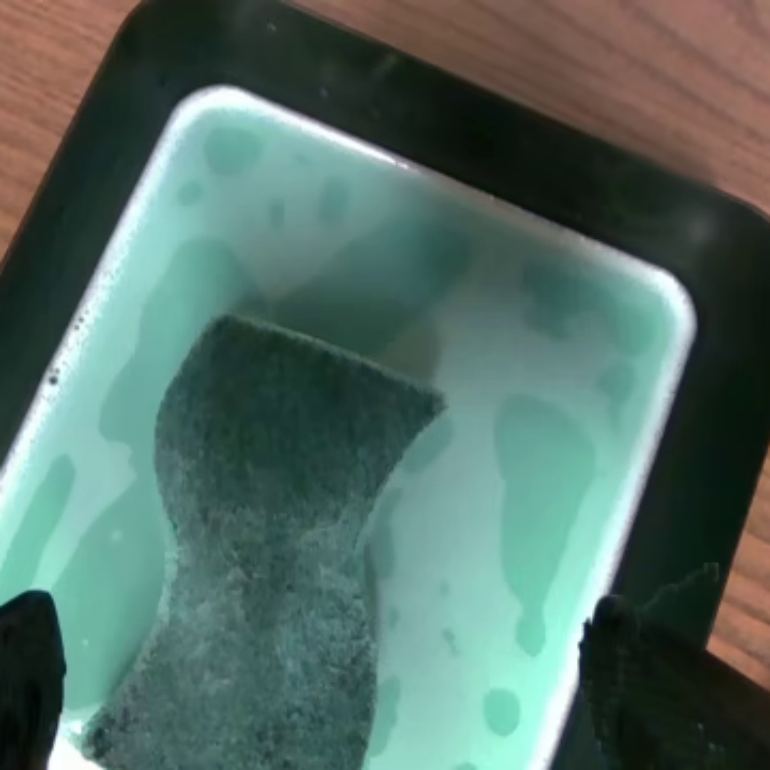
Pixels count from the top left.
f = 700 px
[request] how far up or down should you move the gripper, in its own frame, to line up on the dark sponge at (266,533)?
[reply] down by 3.2 cm
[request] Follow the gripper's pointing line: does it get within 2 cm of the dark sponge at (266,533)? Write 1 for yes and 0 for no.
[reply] 0
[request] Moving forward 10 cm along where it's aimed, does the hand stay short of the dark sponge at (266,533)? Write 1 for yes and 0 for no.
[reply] 0
